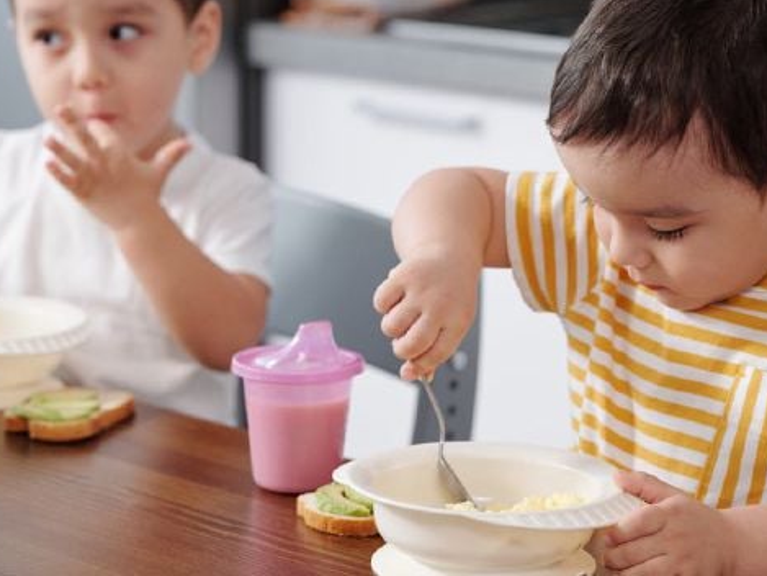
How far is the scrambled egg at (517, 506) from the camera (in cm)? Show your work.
Edge pixels: (446, 507), (585, 499)
Actual size ≈ 8.1 cm
Size in pixels = √((585 − 446)² + (507 − 499)²) = 139 px
Focal length ≈ 2740 px
Distance from the camera = focal length × actual size ÷ size in pixels = 2740 × 8.1 ÷ 139 = 159.7 cm
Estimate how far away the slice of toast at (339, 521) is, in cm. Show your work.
Edge pixels: (296, 504), (376, 535)
Actual size ≈ 5.3 cm
Size in pixels = √((376 − 296)² + (535 − 504)²) = 86 px
Distance from the camera = focal length × actual size ÷ size in pixels = 2740 × 5.3 ÷ 86 = 168.9 cm
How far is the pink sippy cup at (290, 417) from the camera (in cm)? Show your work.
Edge pixels: (301, 324), (301, 494)
Actual size ≈ 10.8 cm
Size in pixels = 494 − 324 = 170 px
Distance from the camera = focal length × actual size ÷ size in pixels = 2740 × 10.8 ÷ 170 = 174.1 cm
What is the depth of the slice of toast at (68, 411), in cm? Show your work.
Edge pixels: (3, 415), (133, 414)
Actual size ≈ 8.9 cm
Size in pixels = √((133 − 3)² + (415 − 414)²) = 130 px
Distance from the camera = focal length × actual size ÷ size in pixels = 2740 × 8.9 ÷ 130 = 187.6 cm
